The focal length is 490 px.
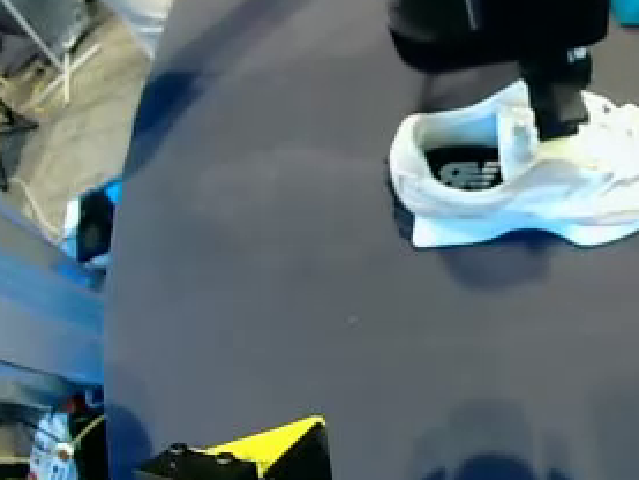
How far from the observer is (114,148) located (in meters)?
1.801

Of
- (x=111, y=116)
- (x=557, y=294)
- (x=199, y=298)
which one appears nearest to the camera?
(x=557, y=294)

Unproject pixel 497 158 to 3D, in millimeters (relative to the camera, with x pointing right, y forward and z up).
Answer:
(152, 399, 73)

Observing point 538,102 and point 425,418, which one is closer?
point 538,102

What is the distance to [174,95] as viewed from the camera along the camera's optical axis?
62.8cm

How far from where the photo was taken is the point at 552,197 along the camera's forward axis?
1.126ft

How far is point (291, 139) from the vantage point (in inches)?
20.95

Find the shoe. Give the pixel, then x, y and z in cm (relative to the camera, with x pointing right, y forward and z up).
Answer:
[543,174], at (16.0, 32.2, 4.9)

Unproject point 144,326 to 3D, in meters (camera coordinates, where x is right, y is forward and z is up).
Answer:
(-0.200, 0.510, -0.089)

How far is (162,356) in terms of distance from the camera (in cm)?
49.0

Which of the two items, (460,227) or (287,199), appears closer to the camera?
(460,227)

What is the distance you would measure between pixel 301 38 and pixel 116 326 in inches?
16.06

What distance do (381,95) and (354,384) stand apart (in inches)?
11.90

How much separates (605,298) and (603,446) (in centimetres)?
13.2

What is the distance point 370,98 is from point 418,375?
298 mm

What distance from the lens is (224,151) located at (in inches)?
21.93

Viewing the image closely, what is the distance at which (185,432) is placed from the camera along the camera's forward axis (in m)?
0.453

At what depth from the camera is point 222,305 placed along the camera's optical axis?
0.485 meters
